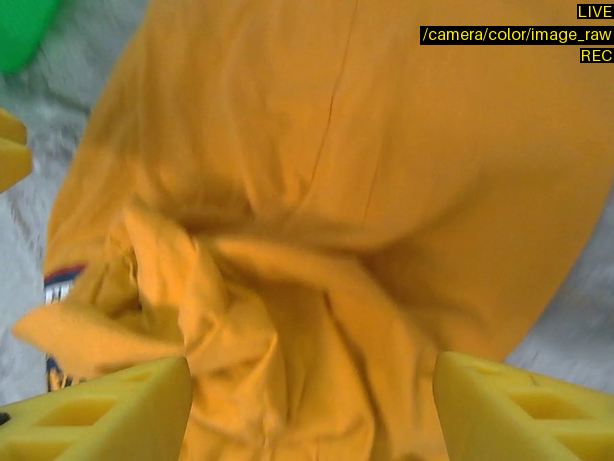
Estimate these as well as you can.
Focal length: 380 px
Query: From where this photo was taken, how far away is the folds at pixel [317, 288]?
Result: 24 centimeters
